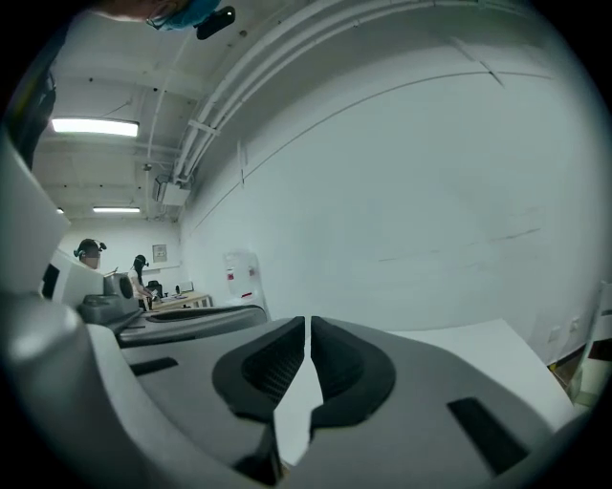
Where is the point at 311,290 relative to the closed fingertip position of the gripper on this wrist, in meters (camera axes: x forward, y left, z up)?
(0.930, -0.045, -0.285)

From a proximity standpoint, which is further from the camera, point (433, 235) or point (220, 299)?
point (220, 299)

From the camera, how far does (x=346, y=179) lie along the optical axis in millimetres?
840

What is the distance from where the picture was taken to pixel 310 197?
39.44 inches

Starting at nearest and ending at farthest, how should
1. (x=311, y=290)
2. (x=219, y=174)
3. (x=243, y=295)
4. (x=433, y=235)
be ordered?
(x=433, y=235)
(x=311, y=290)
(x=243, y=295)
(x=219, y=174)

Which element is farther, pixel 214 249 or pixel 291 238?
pixel 214 249

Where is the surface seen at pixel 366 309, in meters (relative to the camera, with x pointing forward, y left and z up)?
(0.801, -0.370, -0.397)

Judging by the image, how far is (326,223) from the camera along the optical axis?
0.941 meters

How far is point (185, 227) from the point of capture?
10.775 ft

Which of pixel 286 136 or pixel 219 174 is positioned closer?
pixel 286 136

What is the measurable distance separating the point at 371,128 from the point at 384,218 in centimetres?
58.2

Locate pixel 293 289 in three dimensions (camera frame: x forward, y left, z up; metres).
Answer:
(1.138, 0.105, -0.364)

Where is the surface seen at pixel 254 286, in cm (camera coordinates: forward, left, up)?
(137.5, 51.4, -41.2)

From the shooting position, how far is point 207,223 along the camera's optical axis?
2.166 metres

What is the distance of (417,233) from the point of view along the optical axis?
0.639 meters

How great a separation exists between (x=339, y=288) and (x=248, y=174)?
147.0 centimetres

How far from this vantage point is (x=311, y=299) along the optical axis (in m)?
1.039

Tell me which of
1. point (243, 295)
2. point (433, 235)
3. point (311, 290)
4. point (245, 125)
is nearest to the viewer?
point (433, 235)

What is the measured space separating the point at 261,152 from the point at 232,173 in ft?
1.939

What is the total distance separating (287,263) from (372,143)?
1038 mm

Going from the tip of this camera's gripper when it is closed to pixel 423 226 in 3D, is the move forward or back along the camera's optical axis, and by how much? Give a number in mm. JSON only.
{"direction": "forward", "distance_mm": 513}

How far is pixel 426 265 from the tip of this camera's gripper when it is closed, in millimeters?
810

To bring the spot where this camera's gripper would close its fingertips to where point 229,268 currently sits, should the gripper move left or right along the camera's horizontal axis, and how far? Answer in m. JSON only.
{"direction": "left", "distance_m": 0.707}

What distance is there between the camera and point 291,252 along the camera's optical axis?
3.709 ft

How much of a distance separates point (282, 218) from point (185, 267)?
435.3 cm

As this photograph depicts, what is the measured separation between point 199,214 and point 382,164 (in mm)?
3105

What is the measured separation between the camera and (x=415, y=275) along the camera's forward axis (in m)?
0.647
